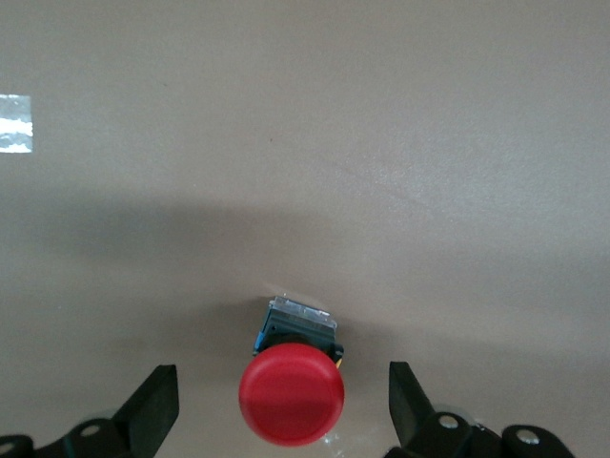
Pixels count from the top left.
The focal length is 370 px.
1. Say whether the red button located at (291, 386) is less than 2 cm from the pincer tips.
no
